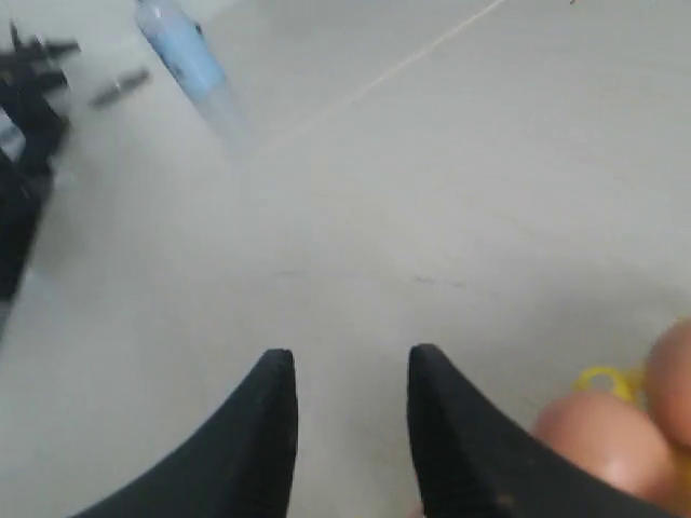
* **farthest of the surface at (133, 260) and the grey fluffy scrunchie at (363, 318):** Grey fluffy scrunchie not found.
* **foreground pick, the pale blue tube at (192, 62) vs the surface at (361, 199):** The surface at (361, 199).
